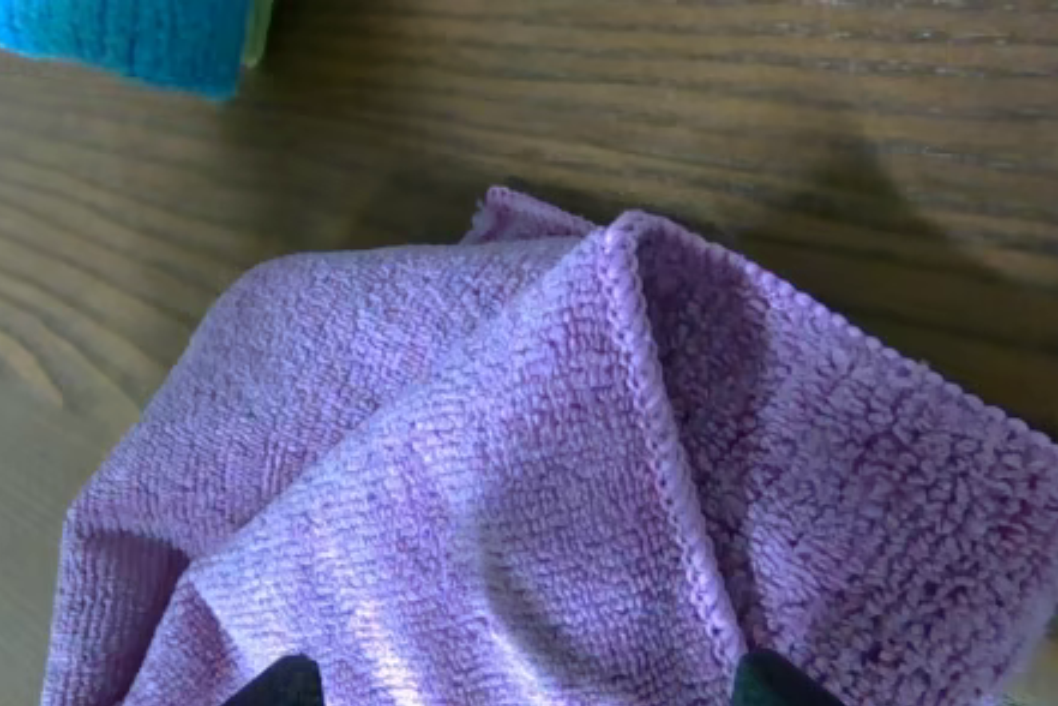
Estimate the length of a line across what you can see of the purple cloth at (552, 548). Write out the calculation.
True span ~ 16.7 cm
Edge pixels: (96, 473), (1041, 630)
Span in pixels = sqrt((1041 - 96)**2 + (630 - 473)**2) = 958 px
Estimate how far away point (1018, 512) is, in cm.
9.5
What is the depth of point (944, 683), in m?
0.10
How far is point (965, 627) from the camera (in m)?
0.10
